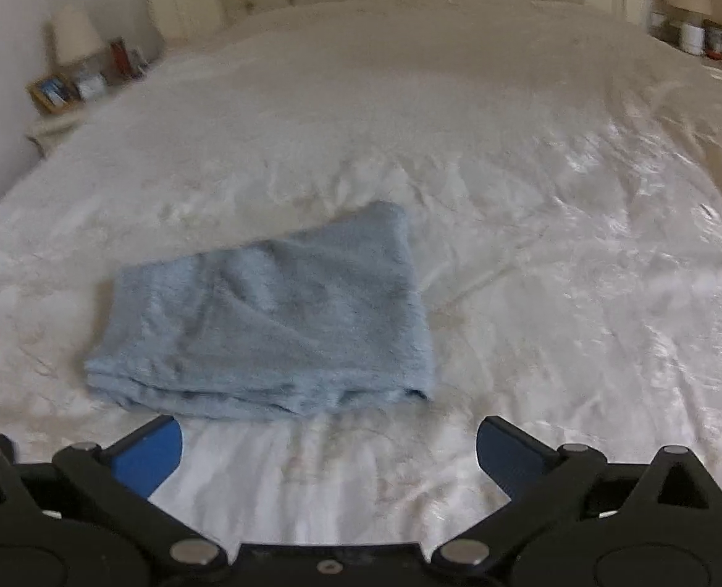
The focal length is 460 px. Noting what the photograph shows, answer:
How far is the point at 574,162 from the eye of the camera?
0.600 metres

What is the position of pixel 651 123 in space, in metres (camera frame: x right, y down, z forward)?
(0.539, -0.317, 0.677)

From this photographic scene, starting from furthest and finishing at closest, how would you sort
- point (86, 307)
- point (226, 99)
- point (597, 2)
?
point (597, 2) > point (226, 99) > point (86, 307)

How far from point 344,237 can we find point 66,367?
0.352 m

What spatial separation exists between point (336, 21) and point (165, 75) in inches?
20.98

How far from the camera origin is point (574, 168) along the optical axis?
1.929ft

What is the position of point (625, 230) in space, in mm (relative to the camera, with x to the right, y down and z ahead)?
(321, -79, 484)

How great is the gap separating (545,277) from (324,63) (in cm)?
82.1

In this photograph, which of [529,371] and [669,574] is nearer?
[669,574]

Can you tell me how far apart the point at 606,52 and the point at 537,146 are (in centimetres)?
60.1

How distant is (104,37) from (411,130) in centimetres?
179.5

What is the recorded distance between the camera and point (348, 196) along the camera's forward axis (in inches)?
23.32

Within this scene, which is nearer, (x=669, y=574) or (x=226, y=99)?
(x=669, y=574)

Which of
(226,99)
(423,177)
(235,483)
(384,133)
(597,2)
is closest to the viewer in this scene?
(235,483)

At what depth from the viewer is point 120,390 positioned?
39.0 cm

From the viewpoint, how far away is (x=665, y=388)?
13.16 inches

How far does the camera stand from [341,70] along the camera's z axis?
957mm

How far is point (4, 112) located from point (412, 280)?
1930 millimetres

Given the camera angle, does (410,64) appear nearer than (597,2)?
Yes

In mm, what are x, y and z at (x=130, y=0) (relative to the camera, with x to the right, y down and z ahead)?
(-976, -1314, 1520)

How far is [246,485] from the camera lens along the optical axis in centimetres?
33.0

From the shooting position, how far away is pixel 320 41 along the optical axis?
3.660 feet

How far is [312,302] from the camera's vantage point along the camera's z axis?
427mm
